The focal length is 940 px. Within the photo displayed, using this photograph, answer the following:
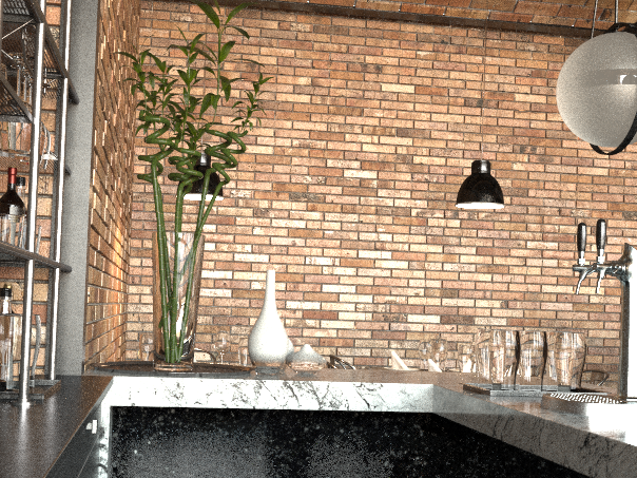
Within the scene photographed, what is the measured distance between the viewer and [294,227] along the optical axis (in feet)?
24.6

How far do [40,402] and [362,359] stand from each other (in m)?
5.39

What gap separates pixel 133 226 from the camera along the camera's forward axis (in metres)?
7.31

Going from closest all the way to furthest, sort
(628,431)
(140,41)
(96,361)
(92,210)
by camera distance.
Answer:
(628,431) → (92,210) → (96,361) → (140,41)

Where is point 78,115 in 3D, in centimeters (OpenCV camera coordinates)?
(-81, -42, 319)

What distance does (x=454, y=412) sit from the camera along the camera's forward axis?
10.1 feet

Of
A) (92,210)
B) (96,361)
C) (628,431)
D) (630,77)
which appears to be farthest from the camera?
(96,361)

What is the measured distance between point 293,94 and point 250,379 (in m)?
4.65

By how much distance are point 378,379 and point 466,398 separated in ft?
1.87

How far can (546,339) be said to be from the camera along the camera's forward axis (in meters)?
3.12

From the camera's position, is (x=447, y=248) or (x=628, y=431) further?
(x=447, y=248)

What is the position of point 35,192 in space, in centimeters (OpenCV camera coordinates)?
(-68, -11, 225)

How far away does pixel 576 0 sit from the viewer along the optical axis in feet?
24.2

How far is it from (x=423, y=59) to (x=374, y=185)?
1.13 m

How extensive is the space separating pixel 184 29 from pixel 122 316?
2457 mm

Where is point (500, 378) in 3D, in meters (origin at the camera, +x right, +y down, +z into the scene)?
(0.59, 0.45, 3.02)

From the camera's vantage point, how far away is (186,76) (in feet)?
11.2

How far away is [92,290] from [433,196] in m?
4.56

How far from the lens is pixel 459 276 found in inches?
304

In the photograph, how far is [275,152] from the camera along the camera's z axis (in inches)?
297

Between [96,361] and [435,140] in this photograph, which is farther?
[435,140]

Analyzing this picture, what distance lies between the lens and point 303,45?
763cm
